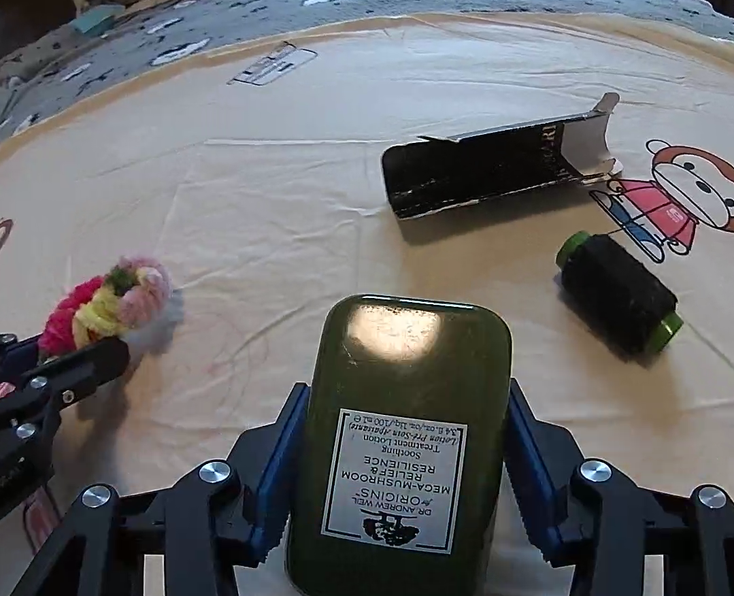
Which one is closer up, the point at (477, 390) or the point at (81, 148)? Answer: the point at (477, 390)
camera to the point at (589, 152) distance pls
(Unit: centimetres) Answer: 19.9 centimeters
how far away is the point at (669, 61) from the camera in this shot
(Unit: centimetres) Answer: 26.9 centimeters
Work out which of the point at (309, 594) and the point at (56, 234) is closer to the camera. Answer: the point at (309, 594)
